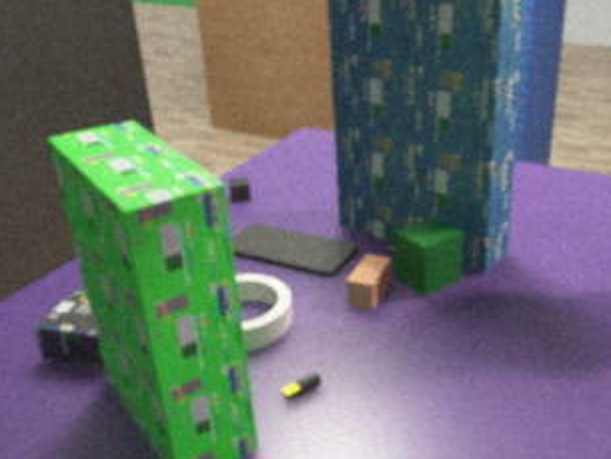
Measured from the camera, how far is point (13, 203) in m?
1.163

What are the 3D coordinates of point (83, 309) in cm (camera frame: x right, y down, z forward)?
(-19.8, 7.3, 66.1)

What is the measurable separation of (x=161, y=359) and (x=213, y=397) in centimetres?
5.6

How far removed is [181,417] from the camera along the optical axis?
19.00 inches

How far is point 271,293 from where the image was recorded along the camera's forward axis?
700 mm

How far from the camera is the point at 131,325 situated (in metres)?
0.482

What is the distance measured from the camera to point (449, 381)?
0.579m

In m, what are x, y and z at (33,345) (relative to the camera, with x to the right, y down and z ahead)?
(-0.246, 0.107, 0.679)

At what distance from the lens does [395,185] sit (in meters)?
0.766

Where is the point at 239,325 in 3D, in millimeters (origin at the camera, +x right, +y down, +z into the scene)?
(-43, 66, 480)

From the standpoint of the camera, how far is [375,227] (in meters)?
0.813

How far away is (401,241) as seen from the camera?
70.2 centimetres

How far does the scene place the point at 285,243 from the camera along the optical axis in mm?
804
